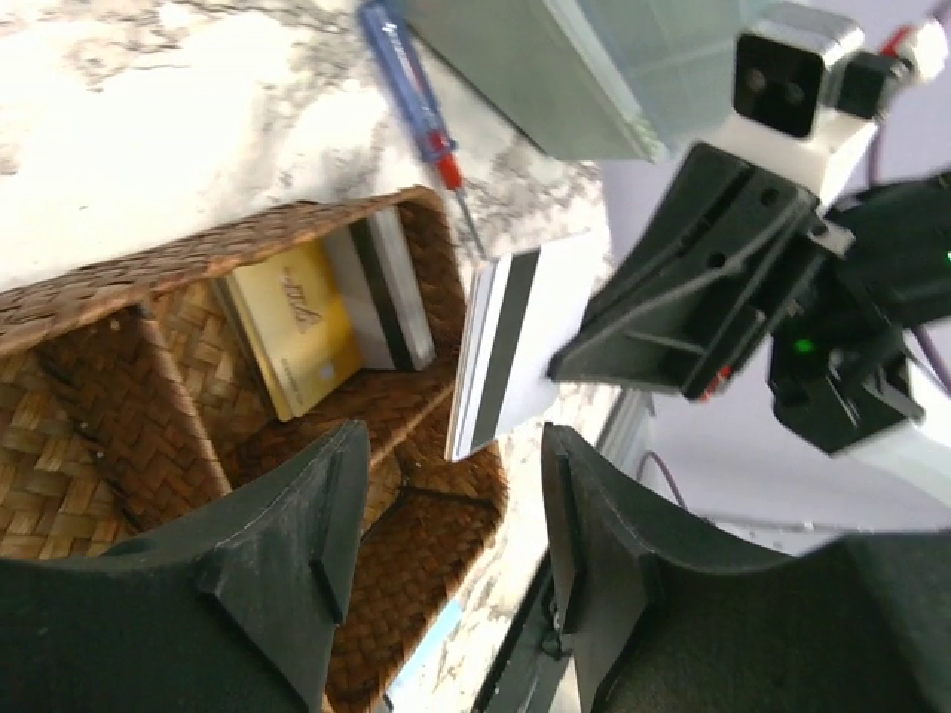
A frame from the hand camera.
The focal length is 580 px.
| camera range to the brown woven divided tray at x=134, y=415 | 18.4 cm |
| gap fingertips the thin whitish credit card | 6.4 cm |
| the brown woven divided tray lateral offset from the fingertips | left by 10.3 cm |
